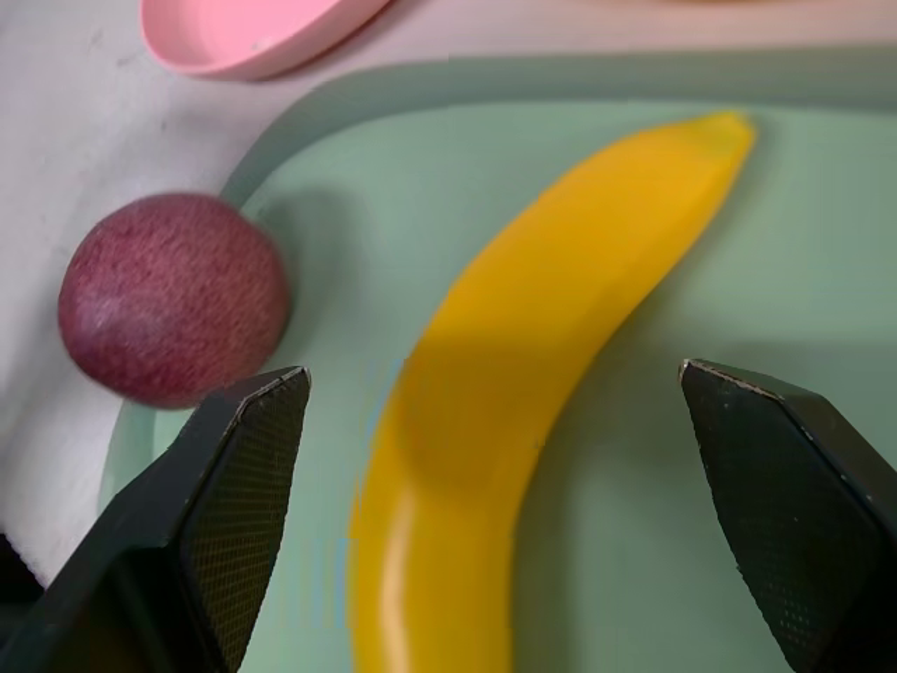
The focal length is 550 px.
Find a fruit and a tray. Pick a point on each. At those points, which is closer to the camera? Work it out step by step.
Fruit: pixel (175, 290), depth ≈ 14.6 cm
Tray: pixel (387, 175), depth ≈ 18.1 cm
Comparison: 14.6 < 18.1
Answer: fruit
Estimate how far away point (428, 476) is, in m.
0.113
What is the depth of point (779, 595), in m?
0.072
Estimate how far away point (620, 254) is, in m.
0.116
